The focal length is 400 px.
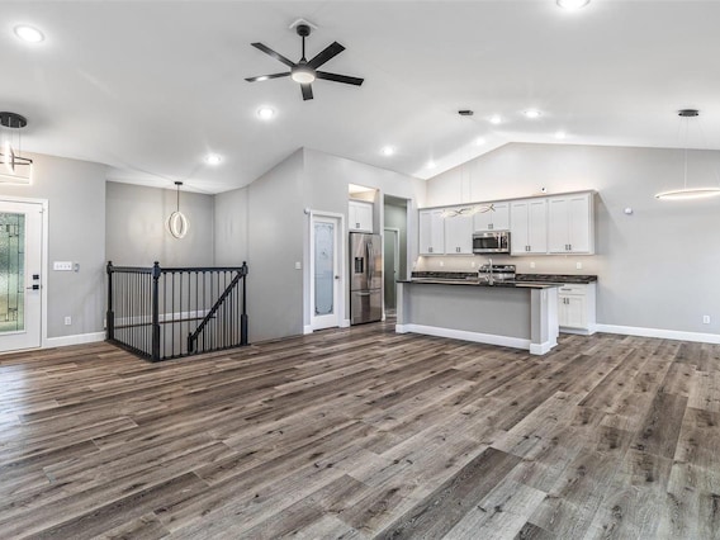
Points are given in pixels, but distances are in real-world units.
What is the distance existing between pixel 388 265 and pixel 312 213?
11.4 ft

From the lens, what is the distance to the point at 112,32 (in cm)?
335

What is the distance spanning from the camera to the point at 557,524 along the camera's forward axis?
75.9 inches

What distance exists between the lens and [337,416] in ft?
10.5

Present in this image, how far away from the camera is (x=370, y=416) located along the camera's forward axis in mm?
3196

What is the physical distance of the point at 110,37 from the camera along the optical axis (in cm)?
341

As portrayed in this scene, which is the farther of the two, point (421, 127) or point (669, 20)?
point (421, 127)

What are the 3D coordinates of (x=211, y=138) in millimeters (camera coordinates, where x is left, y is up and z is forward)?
(2174, 1910, 5781)

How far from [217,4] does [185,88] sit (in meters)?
1.50

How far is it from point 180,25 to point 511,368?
473 cm

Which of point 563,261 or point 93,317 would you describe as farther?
point 563,261

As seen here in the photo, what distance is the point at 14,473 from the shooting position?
2.28 metres

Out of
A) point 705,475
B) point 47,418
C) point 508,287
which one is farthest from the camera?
point 508,287

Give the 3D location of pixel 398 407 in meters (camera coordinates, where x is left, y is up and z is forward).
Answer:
(-0.32, -1.15, 3.40)

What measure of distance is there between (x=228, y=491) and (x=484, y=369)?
3.21 meters

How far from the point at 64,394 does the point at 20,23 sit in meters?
3.16

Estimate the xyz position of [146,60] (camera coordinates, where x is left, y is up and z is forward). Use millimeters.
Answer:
(2071, 2031, 3818)

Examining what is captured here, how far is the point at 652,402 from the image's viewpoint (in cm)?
361

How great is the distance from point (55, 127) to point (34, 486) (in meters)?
4.42

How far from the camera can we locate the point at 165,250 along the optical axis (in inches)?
318

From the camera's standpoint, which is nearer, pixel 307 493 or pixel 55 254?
pixel 307 493

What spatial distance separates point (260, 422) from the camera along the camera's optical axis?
3.04m

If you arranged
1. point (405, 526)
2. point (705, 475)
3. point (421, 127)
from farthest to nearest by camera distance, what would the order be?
point (421, 127)
point (705, 475)
point (405, 526)
